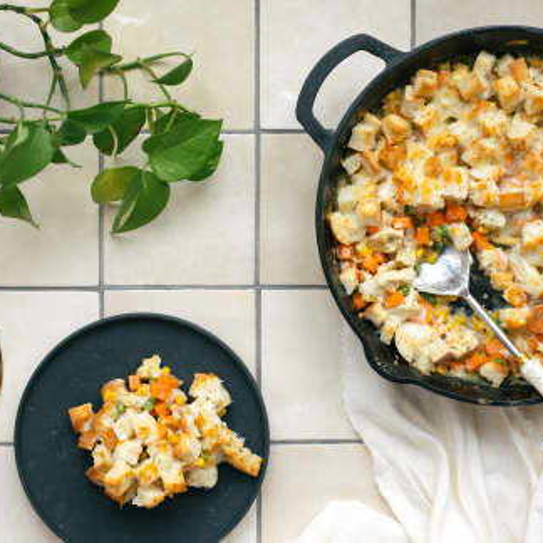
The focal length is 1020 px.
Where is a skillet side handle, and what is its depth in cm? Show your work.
Position in the image: (324, 74)
Edge pixels: (300, 123), (369, 36)
Apparent size = √((369 - 300)² + (123 - 36)²) = 111 px
Physical size ≈ 8.8 cm
Distance = focal length · physical size / apparent size = 1020 · 8.8 / 111 = 80.9 cm
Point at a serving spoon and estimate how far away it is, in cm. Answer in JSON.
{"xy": [530, 369], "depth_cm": 79.2}
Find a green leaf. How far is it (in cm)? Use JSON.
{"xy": [15, 160], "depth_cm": 74.2}
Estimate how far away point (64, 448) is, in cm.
87.3
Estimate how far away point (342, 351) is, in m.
0.885
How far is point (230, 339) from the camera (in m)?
0.890
